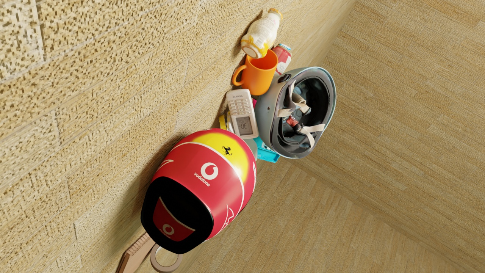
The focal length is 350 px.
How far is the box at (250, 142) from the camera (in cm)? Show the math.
Opposite edges: (219, 116), (257, 158)
Real size ≈ 16.3 cm
Size in the image = √((257 - 219)² + (158 - 116)²) = 57 px
Distance from the camera = focal length · real size / size in the image = 350 · 16.3 / 57 = 100.1 cm
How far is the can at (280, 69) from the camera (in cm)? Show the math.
Opposite edges: (281, 43), (256, 102)
Real size ≈ 19.0 cm
Size in the image = √((281 - 256)² + (102 - 43)²) = 64 px
Distance from the camera = focal length · real size / size in the image = 350 · 19.0 / 64 = 103.9 cm
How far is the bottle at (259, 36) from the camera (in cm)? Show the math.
Opposite edges: (278, 10), (247, 55)
Real size ≈ 11.7 cm
Size in the image = √((278 - 247)² + (55 - 10)²) = 55 px
Distance from the camera = focal length · real size / size in the image = 350 · 11.7 / 55 = 74.5 cm
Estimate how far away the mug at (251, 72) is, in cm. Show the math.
Opposite edges: (274, 52), (250, 94)
Real size ≈ 11.9 cm
Size in the image = √((274 - 250)² + (94 - 52)²) = 48 px
Distance from the camera = focal length · real size / size in the image = 350 · 11.9 / 48 = 86.8 cm
